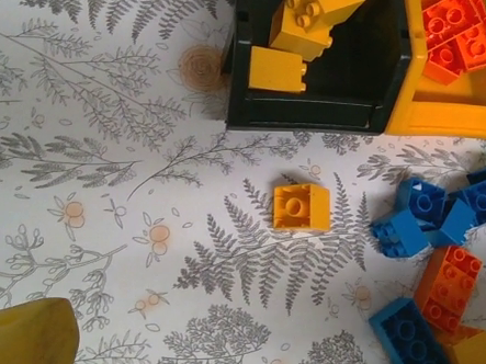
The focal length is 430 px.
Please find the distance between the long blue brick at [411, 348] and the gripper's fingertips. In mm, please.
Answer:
253
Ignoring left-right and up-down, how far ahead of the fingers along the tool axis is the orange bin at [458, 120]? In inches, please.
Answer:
9.6
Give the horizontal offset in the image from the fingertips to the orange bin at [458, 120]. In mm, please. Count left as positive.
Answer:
-137
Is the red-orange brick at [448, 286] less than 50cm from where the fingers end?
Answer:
yes
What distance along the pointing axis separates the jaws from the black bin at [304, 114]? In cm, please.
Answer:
21.7
